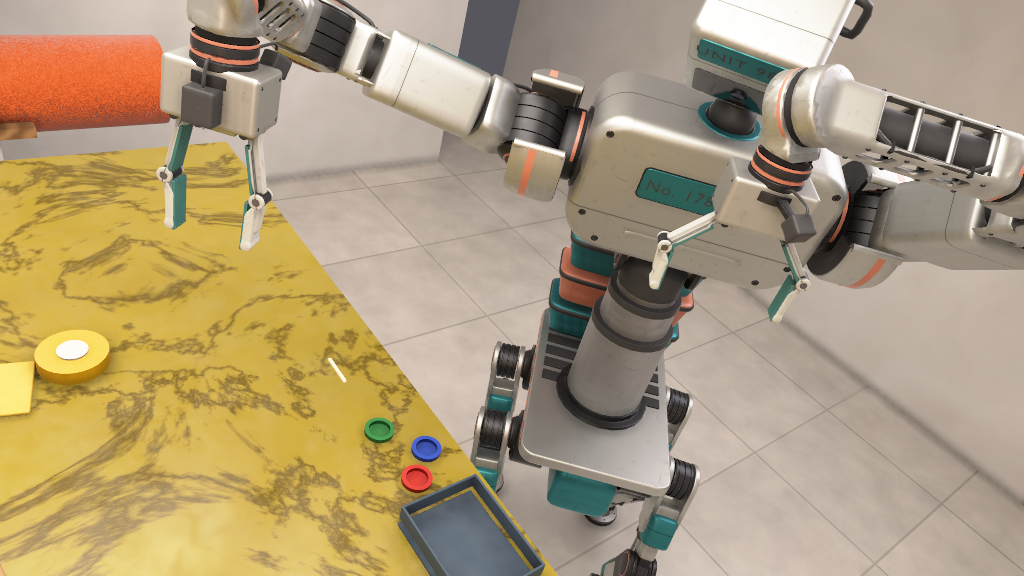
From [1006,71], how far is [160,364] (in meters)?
2.466

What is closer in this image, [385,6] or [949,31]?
[949,31]

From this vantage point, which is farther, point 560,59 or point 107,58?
point 560,59

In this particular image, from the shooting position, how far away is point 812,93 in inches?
27.89

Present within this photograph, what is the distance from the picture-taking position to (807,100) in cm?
71.2

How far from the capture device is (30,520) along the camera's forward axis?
0.847 metres

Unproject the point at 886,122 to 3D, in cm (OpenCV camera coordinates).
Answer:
(38.3, -16.9, 73.8)

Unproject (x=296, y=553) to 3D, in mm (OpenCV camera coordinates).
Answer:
(-266, 328, 891)

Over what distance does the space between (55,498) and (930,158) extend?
1.064 metres

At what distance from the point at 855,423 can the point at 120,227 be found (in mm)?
2388

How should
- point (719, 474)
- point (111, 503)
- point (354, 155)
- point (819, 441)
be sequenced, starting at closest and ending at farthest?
point (111, 503) → point (719, 474) → point (819, 441) → point (354, 155)

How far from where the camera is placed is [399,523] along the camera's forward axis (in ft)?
3.132

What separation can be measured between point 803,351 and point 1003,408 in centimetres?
67.9

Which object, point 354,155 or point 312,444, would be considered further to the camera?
point 354,155

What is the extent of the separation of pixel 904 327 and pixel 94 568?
2624 millimetres

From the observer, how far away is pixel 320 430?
41.34 inches

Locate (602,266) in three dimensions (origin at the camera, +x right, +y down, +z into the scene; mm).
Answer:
(194, -46, 1547)

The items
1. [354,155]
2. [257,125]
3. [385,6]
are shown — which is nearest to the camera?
[257,125]

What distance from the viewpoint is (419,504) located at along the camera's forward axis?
3.123 feet

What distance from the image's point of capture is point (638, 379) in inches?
55.55

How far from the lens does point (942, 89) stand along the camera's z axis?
2.363m

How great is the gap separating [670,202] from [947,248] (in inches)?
14.94

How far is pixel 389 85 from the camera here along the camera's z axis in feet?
3.364
